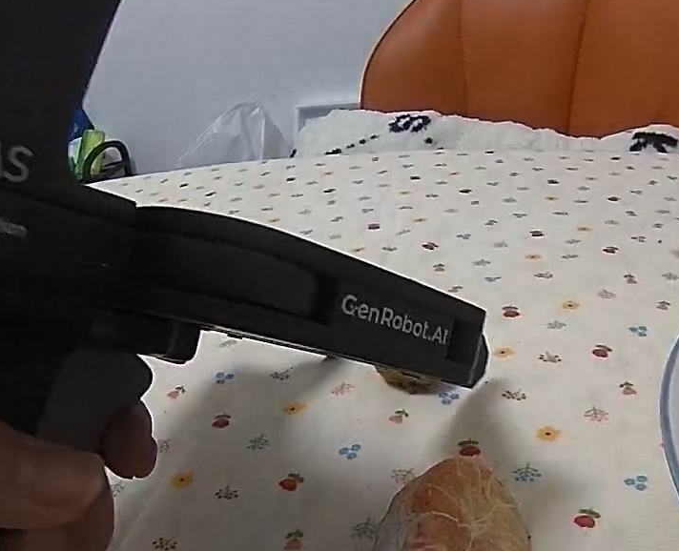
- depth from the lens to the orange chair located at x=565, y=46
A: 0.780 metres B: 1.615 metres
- A
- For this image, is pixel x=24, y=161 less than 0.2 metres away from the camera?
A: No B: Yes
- B
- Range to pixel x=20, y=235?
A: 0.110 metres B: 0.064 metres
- A
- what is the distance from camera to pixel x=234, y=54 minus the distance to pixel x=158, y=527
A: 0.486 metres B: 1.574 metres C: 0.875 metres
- B
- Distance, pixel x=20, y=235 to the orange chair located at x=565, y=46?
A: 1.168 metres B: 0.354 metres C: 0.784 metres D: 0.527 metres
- C
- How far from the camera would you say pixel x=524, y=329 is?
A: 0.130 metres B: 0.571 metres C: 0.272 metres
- C
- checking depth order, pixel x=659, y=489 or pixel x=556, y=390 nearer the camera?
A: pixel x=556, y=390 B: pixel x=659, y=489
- B
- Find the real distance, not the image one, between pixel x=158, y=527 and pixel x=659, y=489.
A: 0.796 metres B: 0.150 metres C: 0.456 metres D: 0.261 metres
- B
